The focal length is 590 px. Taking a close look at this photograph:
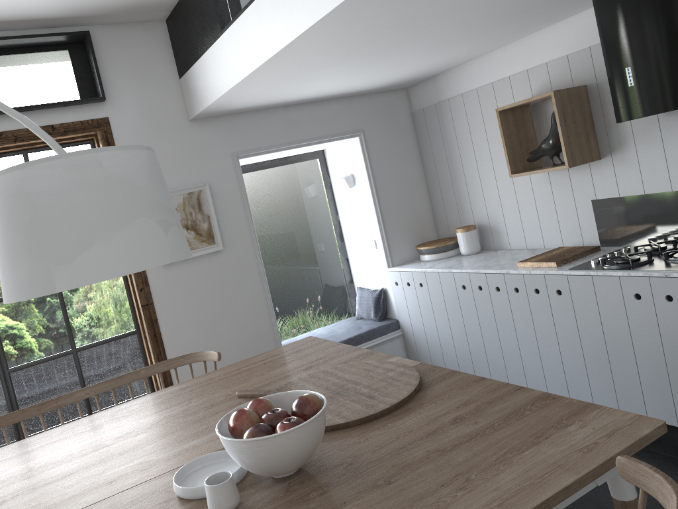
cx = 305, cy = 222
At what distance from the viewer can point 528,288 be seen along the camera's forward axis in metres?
3.46

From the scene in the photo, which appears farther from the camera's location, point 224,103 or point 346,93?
point 346,93

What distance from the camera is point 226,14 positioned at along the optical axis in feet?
10.6

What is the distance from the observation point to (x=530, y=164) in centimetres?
382

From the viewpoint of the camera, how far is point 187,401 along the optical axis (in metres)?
2.45

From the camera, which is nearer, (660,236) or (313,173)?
(660,236)

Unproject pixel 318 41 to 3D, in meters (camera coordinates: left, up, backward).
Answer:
(-0.06, 0.83, -2.69)

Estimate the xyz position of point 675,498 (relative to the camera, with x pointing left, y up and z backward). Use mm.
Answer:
(-660, -491, -1042)

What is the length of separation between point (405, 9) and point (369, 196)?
2.33m

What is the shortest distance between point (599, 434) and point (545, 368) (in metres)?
2.20

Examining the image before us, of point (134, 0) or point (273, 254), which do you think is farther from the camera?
point (273, 254)

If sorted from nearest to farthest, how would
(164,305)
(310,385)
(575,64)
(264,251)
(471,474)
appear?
(471,474) < (310,385) < (575,64) < (164,305) < (264,251)

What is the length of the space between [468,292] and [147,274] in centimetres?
214

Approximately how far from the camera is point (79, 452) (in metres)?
2.14

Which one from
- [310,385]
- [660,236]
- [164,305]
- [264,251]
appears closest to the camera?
[310,385]

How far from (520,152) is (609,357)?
1.38m

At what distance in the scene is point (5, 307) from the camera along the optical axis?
11.7 feet

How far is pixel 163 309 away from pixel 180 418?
168cm

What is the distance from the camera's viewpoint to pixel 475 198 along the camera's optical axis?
4472 mm

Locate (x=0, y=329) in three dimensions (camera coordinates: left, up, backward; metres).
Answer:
(1.85, -0.64, -3.56)

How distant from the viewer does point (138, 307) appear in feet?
12.7

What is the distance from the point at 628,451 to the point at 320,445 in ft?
2.65

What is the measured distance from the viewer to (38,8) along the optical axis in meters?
3.32
